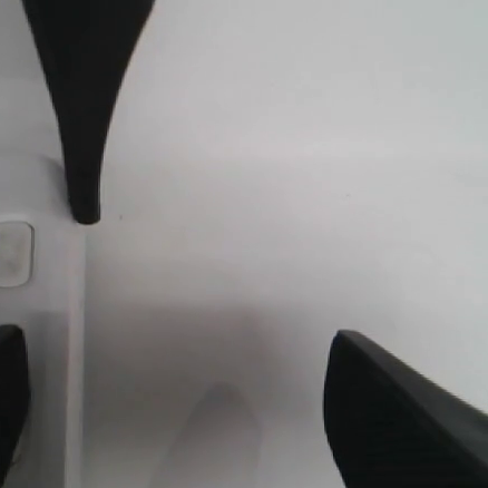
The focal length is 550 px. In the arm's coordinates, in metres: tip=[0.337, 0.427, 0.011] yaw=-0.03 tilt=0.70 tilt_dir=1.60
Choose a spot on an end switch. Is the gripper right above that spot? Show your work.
End switch: at (9, 254)
Where the gripper would land: (177, 402)
Gap right in the picture ≈ -0.039 m
Gap up in the picture ≈ 0.031 m
Picture right, in the arm's axes = (cos(yaw), sin(yaw)) = (cos(-0.03), sin(-0.03)) = (1.000, -0.030)
Picture up, in the arm's axes = (-sin(yaw), cos(yaw)) = (0.030, 1.000)
Move = gap right × picture right + gap up × picture up = -0.039 × (1.000, -0.030) + 0.031 × (0.030, 1.000) = (-0.038, 0.032) m
Goal = tip + move = (0.337, 0.427) + (-0.038, 0.032) = (0.299, 0.459) m
Length of the move = √((-0.038)² + 0.032²) = 0.050 m
Lined up (within 0.02 m)? 0.050 ≥ 0.02, so no
